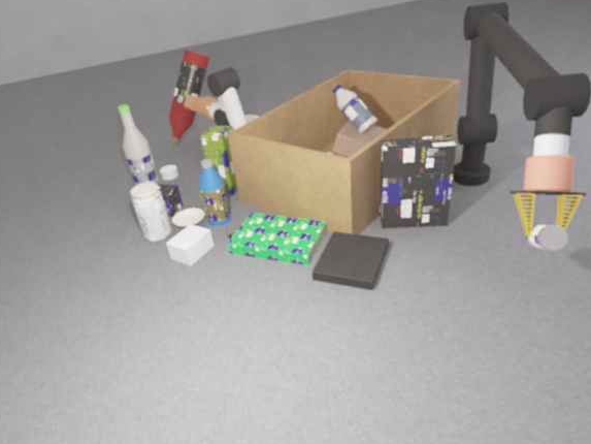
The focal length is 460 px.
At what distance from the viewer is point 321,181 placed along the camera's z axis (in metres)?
1.151

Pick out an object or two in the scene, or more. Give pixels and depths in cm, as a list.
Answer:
- bowl [188, 217]: 135.5 cm
- bottle [548, 236]: 84.8 cm

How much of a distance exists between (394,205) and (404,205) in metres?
0.025

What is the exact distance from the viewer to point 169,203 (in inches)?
53.12

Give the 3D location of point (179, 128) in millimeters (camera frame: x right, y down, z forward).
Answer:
(-409, -329, 1625)

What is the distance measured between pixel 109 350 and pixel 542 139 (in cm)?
93.9

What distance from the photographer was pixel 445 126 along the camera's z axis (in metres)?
1.449

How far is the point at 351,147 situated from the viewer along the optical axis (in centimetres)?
141.2

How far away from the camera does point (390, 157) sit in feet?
3.627

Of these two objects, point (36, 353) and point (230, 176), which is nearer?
point (36, 353)

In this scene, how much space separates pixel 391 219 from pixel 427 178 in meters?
0.138

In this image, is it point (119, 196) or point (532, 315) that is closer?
point (532, 315)

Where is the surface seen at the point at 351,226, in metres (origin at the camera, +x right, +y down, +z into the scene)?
(0.137, 0.012, 1.163)

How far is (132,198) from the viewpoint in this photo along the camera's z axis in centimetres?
121.3

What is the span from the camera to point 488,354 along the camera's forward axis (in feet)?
2.787

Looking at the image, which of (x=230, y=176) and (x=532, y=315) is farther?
(x=230, y=176)

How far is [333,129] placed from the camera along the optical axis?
1677 millimetres

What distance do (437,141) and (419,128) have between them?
0.709 feet
